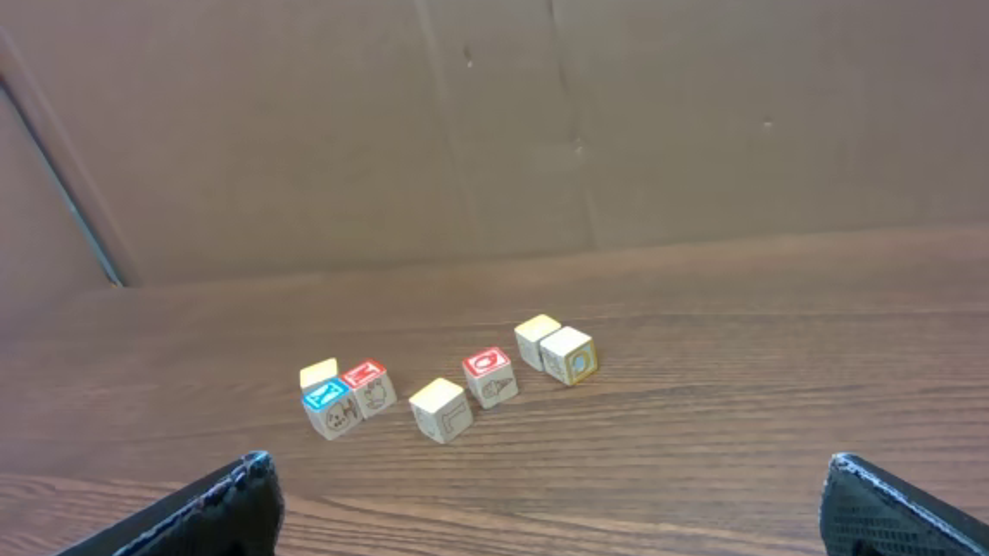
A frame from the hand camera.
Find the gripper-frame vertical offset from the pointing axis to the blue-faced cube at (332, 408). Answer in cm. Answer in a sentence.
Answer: The TCP, moving up or down in the end effector's frame to center on the blue-faced cube at (332, 408), needs to go 19.1 centimetres down.
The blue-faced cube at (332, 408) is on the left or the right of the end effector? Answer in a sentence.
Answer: Relative to my fingers, the blue-faced cube at (332, 408) is on my left.
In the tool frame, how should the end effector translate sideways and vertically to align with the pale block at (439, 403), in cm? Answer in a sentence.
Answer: In the end effector's frame, pointing the fingers straight at the pale block at (439, 403) calls for a shift of 7.7 centimetres left and 16.9 centimetres down.
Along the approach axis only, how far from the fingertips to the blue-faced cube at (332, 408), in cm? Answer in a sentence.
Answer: In the gripper's forward direction, the gap from the tips to the blue-faced cube at (332, 408) measures 26.8 centimetres.
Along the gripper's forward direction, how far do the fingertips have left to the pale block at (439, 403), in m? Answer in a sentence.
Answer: The axial distance from the jaws to the pale block at (439, 403) is 0.246 metres.
